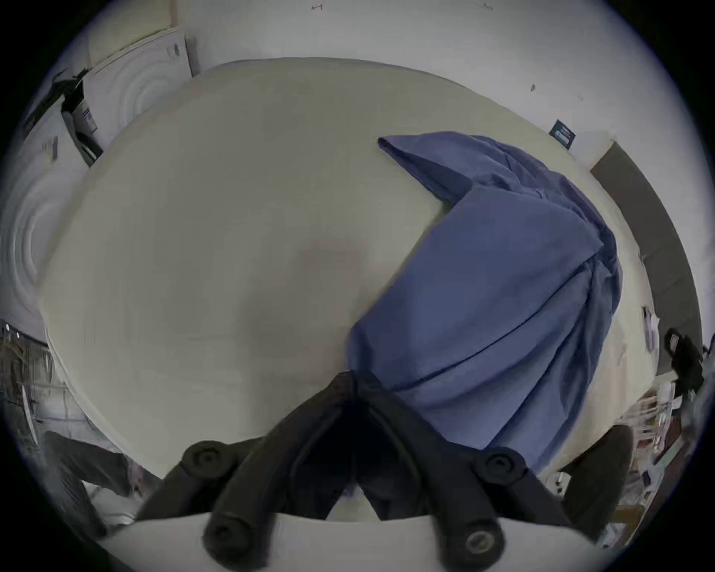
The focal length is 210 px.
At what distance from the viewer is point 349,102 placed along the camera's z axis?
249 millimetres

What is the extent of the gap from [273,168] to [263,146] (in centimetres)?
4.6

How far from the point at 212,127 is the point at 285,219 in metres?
0.224

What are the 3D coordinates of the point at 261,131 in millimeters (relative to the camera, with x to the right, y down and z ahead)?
(-117, -189, 193)

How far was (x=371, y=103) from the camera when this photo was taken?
0.842 feet

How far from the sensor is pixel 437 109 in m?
0.295

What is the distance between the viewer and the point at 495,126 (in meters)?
0.335

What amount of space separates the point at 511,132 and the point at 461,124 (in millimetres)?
240

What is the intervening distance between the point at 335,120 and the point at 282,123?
68 millimetres

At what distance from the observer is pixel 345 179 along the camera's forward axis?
0.182 meters

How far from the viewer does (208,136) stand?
0.184 m

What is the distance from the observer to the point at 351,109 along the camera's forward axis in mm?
237

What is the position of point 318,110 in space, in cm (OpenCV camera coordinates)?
(-5.5, -24.6, 22.4)

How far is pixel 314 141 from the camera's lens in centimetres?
19.4

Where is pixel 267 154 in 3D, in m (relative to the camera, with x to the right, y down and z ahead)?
(-0.094, -0.138, 0.179)

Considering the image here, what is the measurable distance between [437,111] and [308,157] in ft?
1.000

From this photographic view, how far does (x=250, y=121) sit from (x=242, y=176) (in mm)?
122

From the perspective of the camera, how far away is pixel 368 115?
0.233m
